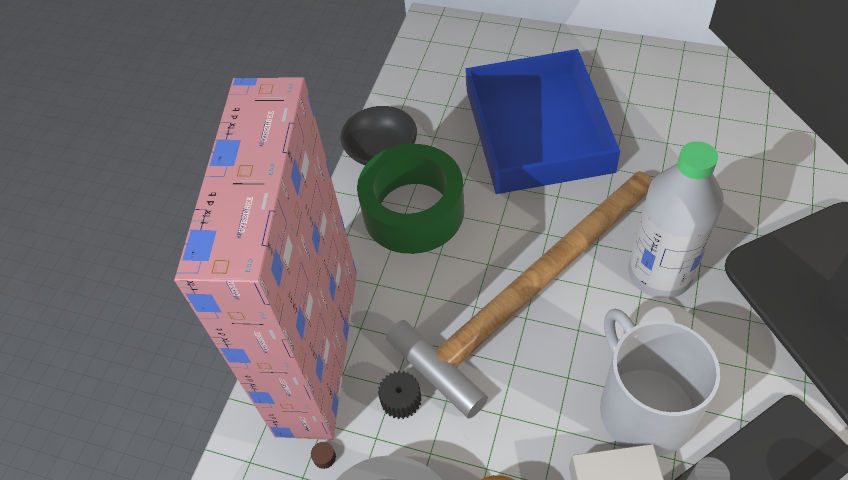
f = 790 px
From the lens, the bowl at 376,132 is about 0.917 m away.
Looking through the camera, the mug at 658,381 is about 0.719 m away.
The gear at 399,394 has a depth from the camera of 0.710 m.
